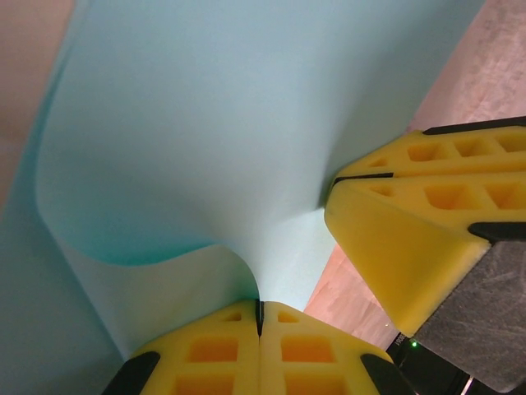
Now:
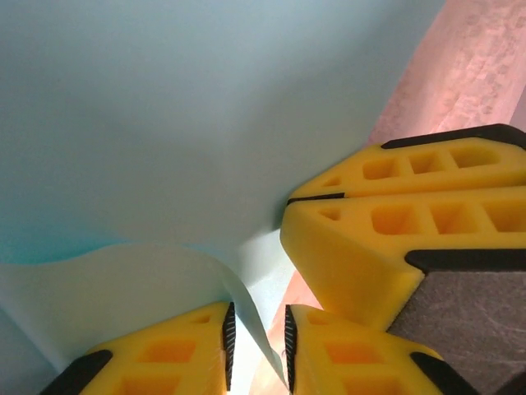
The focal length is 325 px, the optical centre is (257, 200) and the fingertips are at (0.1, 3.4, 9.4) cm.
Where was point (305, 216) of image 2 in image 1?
[357, 192]
